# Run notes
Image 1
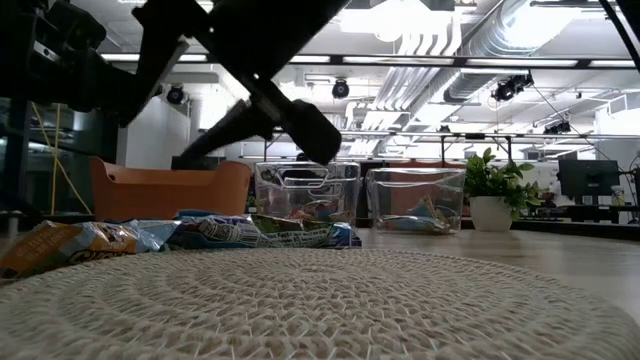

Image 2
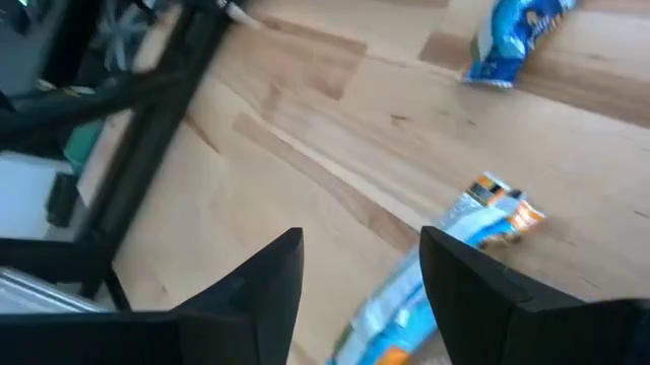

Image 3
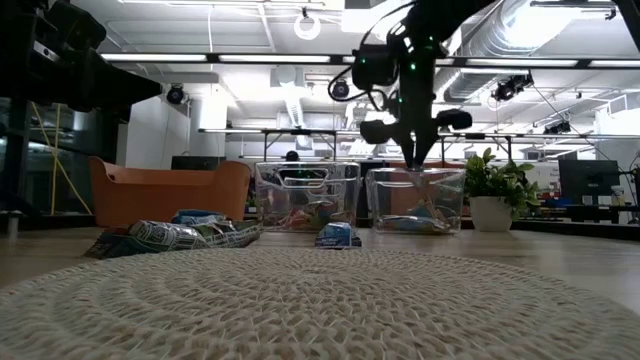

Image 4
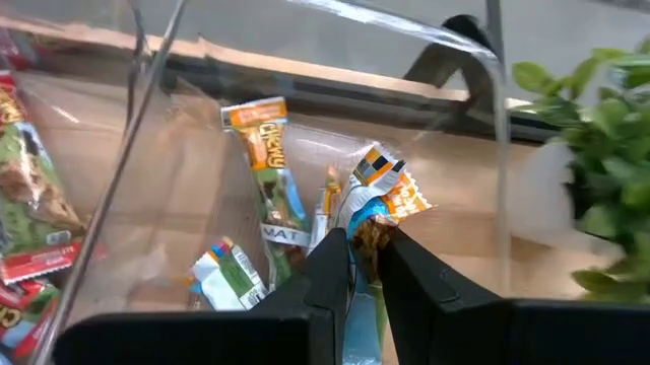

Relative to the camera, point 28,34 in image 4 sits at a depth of 21.6 cm.
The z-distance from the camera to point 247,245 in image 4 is 22.2 cm.
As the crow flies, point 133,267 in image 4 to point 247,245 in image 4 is 7.1 cm.
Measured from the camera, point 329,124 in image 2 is 23.2 cm away.
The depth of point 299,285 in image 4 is 6.6 cm.
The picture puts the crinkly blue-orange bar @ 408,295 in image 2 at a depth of 15.6 cm.
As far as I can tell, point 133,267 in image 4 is 20.7 cm from the camera.
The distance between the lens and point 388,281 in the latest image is 8.7 cm.
